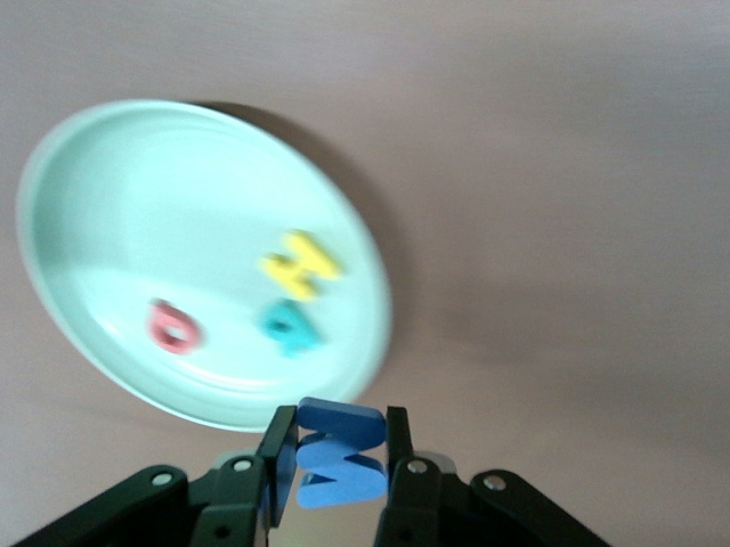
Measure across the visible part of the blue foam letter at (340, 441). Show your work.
Real size ≈ 3.4 cm
Opposite edges: (340, 404), (342, 504)
Apparent size = √((342 − 340)² + (504 − 404)²) = 100 px
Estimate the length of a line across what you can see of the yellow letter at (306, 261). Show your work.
Real size ≈ 3.1 cm
Opposite edges: (282, 287), (321, 246)
Apparent size = √((321 − 282)² + (287 − 246)²) = 57 px
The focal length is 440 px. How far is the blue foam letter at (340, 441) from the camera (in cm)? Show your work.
Distance = focal length × real size ÷ apparent size = 440 × 3.4 ÷ 100 = 15.0 cm
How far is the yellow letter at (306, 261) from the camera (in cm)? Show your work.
Distance = focal length × real size ÷ apparent size = 440 × 3.1 ÷ 57 = 23.9 cm
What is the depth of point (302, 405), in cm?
14.8
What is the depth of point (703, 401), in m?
0.247
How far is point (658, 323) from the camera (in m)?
0.228
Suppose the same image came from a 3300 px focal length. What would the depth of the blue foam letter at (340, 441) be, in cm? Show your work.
Distance = focal length × real size ÷ apparent size = 3300 × 3.4 ÷ 100 = 112.2 cm
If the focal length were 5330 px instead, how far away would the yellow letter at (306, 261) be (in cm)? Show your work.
Distance = focal length × real size ÷ apparent size = 5330 × 3.1 ÷ 57 = 289.9 cm
